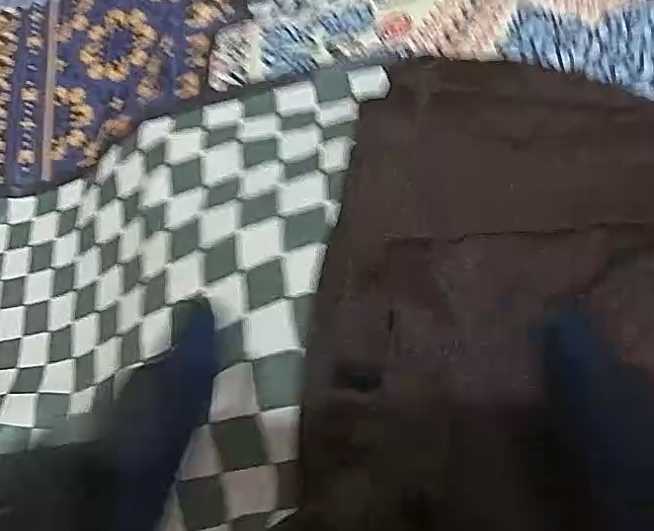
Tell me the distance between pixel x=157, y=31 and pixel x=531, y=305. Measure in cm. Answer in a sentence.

The distance from pixel x=157, y=31 to pixel x=531, y=305 is 23.3 cm.

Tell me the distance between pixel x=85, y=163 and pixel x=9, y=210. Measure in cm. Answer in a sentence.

The distance from pixel x=85, y=163 to pixel x=9, y=210 is 4.6 cm.

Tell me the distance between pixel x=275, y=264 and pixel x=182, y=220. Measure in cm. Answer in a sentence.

The distance from pixel x=275, y=264 to pixel x=182, y=220 is 4.8 cm.

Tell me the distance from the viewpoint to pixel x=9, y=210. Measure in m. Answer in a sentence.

The camera is separated from pixel x=9, y=210 by 0.266 m.

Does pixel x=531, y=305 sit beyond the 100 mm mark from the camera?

Yes.

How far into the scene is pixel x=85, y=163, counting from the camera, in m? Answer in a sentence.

From where the picture was taken, pixel x=85, y=163 is about 0.268 m away.

